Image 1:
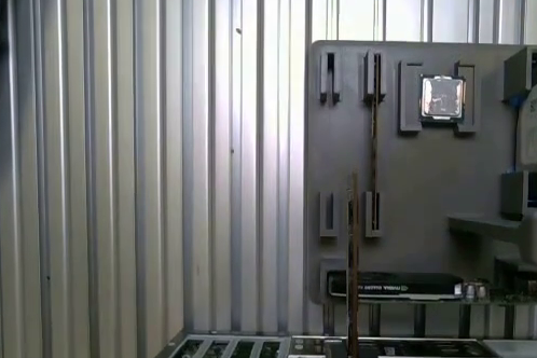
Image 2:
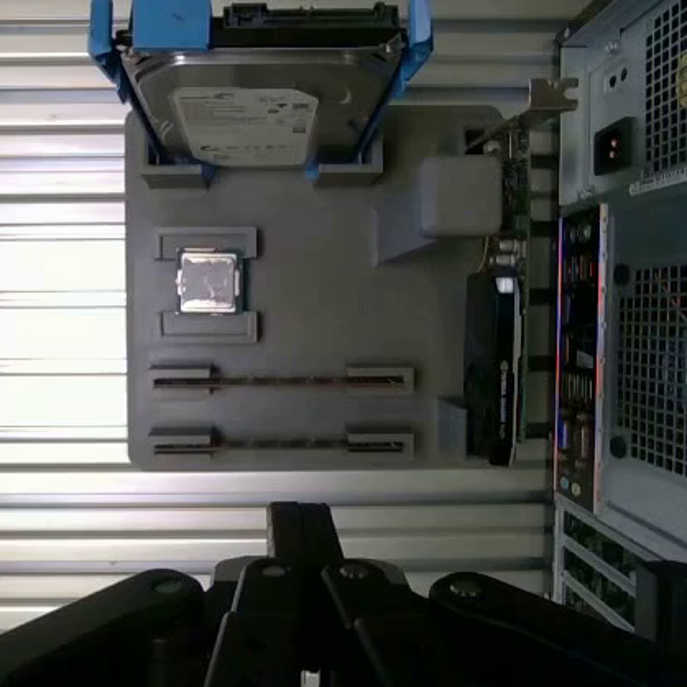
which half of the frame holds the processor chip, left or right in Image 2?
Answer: left
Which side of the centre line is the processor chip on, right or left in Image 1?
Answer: right
